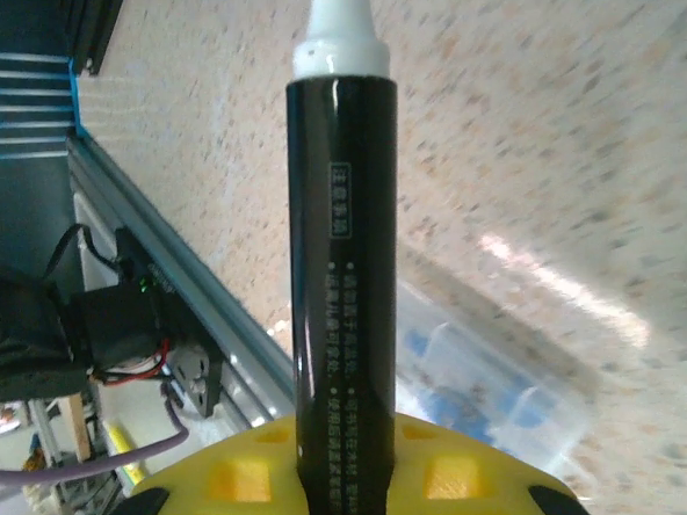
Q1. Between the spot at pixel (149, 435) and the spot at pixel (656, 259), how far is it, in centimetres? Leave out the unit.
A1. 59.1

Q2. Tell me how far into the scene the spot at pixel (520, 318) sits, measured from the camera. (Unit: centimetres) Leave out the unit.
A2. 13.4

Q3. distance the spot at pixel (520, 318) and the spot at pixel (149, 34)
(Unit: centimetres) Leave out the unit.
A3. 29.9

Q4. Ranking the spot at pixel (342, 508) and the spot at pixel (149, 435) by distance from the camera, which comes out farther?
A4. spot at pixel (149, 435)

Q5. Which one is more distant from the lens: the spot at pixel (149, 34) or the spot at pixel (656, 259)?
A5. spot at pixel (149, 34)

